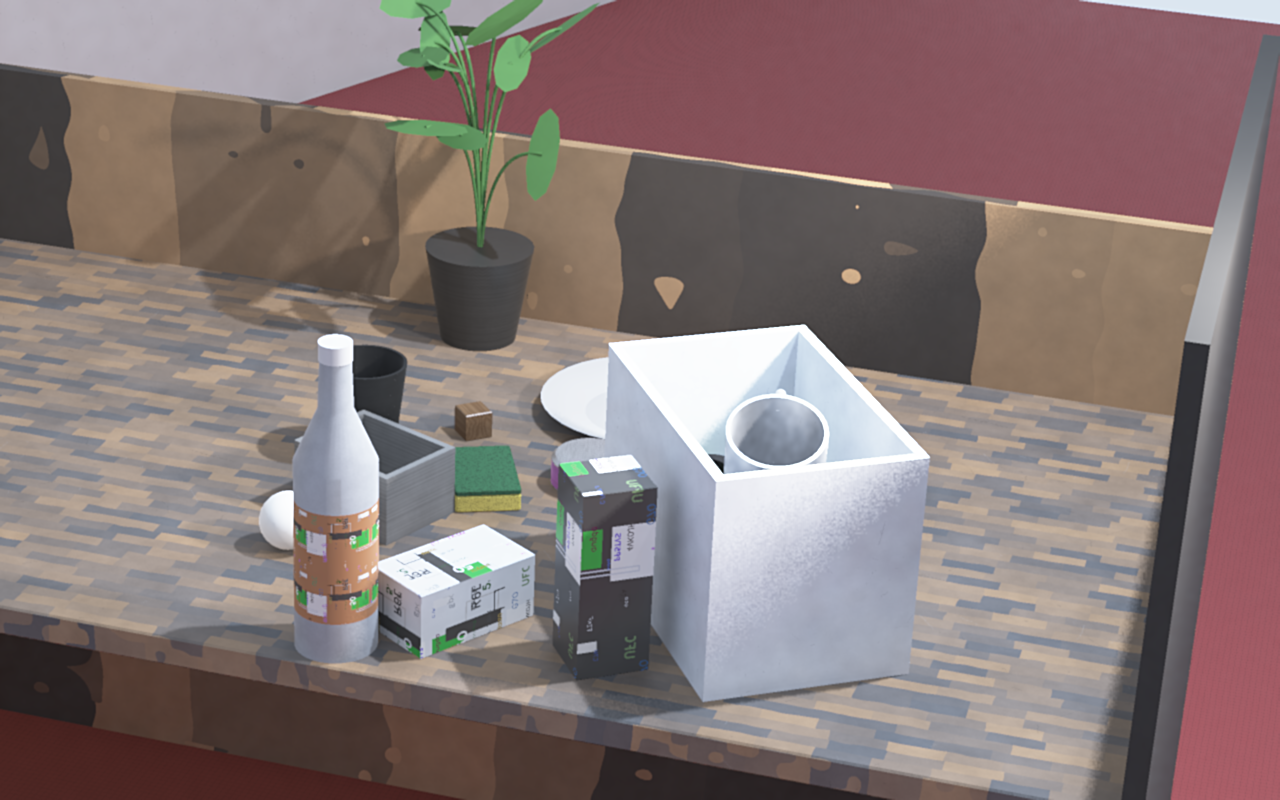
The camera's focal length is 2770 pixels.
Q: Tell me how far into the scene point [910, 558] sits, measured from the camera.
A: The depth is 247 centimeters.
Q: Checking: how far is the sponge at [486, 479] from my camera right now?
A: Its depth is about 279 centimeters.
Q: Which sits in front relative to the camera, the bottle at [335, 520] or point [1092, 3]?
A: Going with the bottle at [335, 520].
Q: Find the distance between point [285, 559] and the camera.
A: That's 267 centimeters.
Q: Would you say point [139, 15] is behind the box at [604, 566], depth-wise, from the camera's view? Write 1 for yes and 0 for no.
A: 1
Q: How far is point [507, 243] from where the picture was taken?
A: Roughly 315 centimeters.
Q: Estimate depth: point [133, 675].
A: Roughly 360 centimeters.
